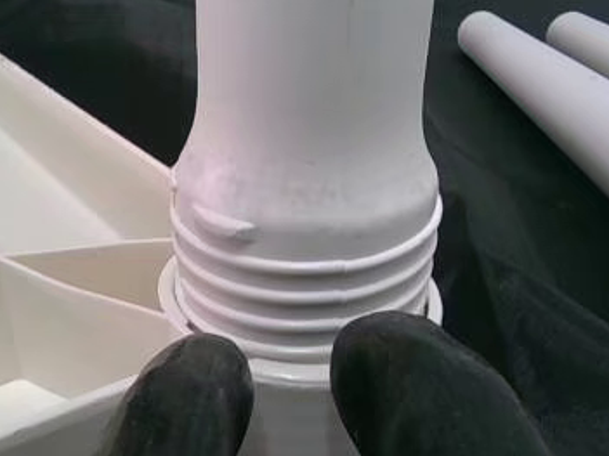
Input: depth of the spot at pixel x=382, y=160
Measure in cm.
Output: 9.9 cm
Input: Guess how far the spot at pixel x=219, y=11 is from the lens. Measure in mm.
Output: 93 mm
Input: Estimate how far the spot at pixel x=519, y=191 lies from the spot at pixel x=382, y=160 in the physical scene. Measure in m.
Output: 0.172 m
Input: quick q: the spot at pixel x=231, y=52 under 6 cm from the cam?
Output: no
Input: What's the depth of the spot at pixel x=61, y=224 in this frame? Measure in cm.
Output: 21.2 cm
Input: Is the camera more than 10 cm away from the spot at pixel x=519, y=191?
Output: yes
